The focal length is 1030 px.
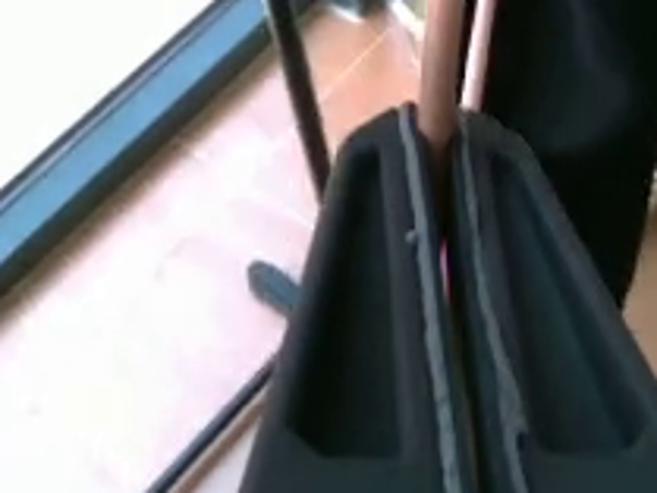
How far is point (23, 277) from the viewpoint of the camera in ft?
4.782

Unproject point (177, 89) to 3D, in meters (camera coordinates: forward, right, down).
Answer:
(1.553, -0.231, -0.243)

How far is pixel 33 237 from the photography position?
1445 mm

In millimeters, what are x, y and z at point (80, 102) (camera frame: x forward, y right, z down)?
(1590, -388, -229)

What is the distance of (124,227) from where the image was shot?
1479mm

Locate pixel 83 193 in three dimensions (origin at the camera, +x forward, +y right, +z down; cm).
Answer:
(148.0, -35.5, -8.0)

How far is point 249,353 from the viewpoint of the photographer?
133.8 centimetres

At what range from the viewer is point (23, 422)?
1.338m

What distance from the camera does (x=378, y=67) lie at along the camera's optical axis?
1.593 meters

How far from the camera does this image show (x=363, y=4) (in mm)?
1630

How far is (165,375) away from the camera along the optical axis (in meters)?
1.340

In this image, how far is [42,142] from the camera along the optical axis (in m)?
1.564
